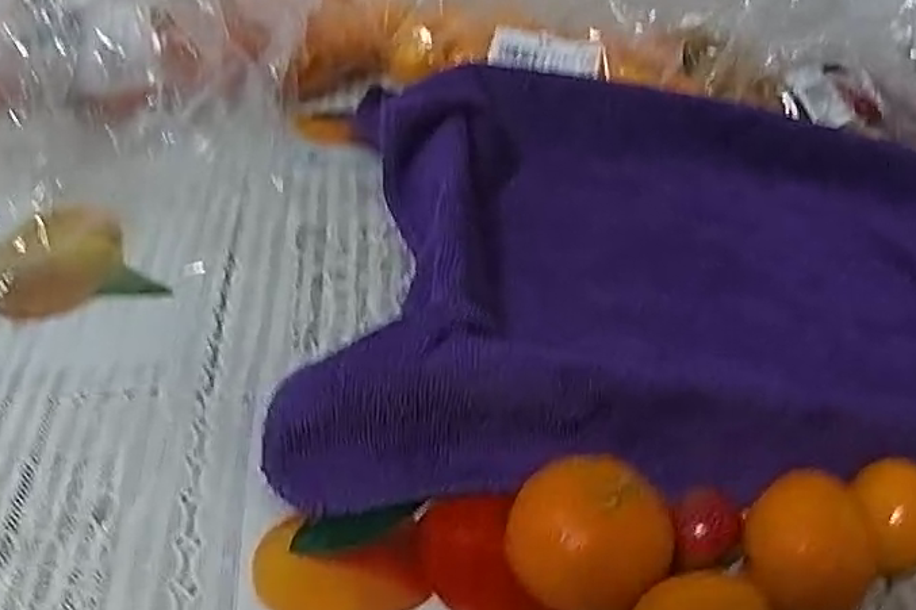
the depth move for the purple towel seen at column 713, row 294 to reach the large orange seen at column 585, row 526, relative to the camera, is closer
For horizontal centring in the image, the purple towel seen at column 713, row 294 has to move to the left.
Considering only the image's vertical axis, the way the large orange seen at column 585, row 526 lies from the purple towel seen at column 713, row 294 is down.
